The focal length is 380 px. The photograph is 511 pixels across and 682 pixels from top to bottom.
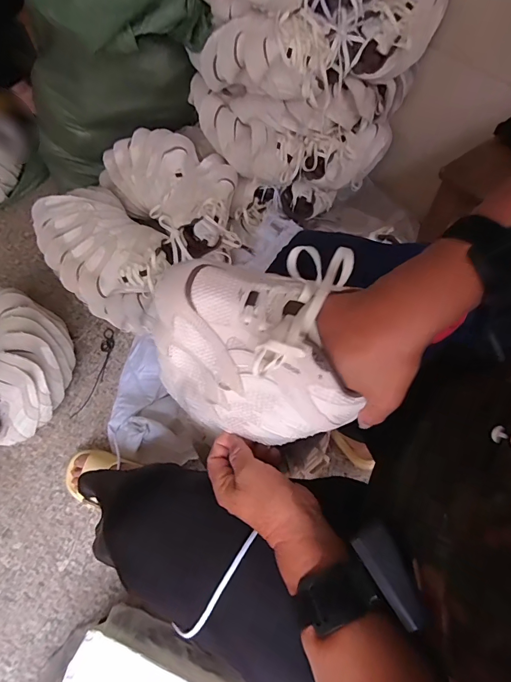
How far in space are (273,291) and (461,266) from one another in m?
0.148

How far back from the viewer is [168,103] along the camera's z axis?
935mm

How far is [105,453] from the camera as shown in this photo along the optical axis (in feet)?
2.661

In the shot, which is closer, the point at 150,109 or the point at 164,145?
the point at 164,145

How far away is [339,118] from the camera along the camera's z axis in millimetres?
804

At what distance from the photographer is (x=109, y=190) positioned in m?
0.908

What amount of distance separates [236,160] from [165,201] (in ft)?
0.595

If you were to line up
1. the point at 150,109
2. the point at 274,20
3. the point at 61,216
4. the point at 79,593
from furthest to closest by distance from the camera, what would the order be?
the point at 150,109
the point at 61,216
the point at 79,593
the point at 274,20

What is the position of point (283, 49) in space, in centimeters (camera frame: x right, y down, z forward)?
(4.8, -51.1, 67.0)

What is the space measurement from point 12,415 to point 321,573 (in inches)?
29.08

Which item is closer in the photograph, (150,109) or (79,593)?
(79,593)

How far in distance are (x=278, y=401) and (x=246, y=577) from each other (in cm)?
16.4

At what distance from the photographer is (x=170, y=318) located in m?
0.341

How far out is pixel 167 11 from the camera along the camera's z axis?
0.695 meters

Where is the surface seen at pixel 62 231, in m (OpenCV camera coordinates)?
(-0.404, -0.229, 0.799)

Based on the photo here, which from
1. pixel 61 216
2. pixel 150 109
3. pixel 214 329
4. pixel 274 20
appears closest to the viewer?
pixel 214 329

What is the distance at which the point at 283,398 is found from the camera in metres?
0.316

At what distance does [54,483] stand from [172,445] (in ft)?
0.880

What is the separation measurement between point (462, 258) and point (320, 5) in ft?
2.233

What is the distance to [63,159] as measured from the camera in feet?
3.490

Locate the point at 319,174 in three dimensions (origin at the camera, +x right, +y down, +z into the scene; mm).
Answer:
(151, -391, 899)

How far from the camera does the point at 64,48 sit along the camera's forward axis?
2.669ft

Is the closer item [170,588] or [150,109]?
[170,588]
